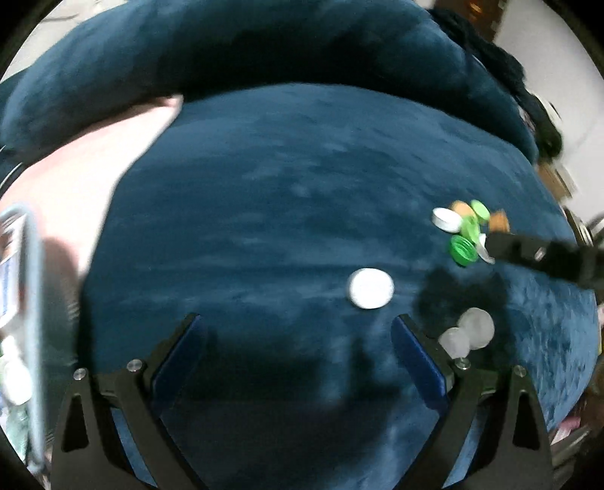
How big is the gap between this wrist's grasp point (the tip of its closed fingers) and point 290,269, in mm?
48

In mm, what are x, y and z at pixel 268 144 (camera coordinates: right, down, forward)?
(-41, -133, 264)

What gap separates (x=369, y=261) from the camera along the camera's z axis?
18.1cm

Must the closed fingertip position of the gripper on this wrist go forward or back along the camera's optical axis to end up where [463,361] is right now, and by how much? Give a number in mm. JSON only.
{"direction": "back", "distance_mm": 65}

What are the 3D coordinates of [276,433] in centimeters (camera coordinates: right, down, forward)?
(-1.6, 11.8, 11.6)

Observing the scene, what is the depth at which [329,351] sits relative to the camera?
148mm

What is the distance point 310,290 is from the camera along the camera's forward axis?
167 millimetres

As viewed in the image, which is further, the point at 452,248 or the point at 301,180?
the point at 301,180

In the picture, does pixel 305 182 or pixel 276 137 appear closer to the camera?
pixel 305 182

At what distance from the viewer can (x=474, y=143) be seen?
37.7 cm

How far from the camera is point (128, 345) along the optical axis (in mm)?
128

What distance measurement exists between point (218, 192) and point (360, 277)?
0.15 meters

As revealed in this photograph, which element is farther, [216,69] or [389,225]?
[216,69]

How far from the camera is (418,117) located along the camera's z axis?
38.0 cm

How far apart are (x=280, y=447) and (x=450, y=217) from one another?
25.0 cm

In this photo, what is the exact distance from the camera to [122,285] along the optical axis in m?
0.15

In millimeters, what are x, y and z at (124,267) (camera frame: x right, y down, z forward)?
(-152, 14, 157)

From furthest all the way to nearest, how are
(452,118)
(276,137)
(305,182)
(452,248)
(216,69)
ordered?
(452,118) → (216,69) → (276,137) → (305,182) → (452,248)

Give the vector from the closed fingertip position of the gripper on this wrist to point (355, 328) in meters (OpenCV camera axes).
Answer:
(0.039, 0.021, 0.026)

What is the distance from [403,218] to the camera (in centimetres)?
21.0

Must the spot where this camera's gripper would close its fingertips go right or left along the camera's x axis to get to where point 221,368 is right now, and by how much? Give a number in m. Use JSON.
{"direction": "left", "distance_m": 0.053}

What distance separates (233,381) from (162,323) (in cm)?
6.6

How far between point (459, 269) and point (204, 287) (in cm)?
22.1

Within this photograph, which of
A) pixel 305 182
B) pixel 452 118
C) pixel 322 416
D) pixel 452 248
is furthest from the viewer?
pixel 452 118

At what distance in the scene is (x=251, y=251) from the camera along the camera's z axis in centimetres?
17.7

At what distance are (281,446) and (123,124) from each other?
51.8cm

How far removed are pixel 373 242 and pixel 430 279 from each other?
60mm
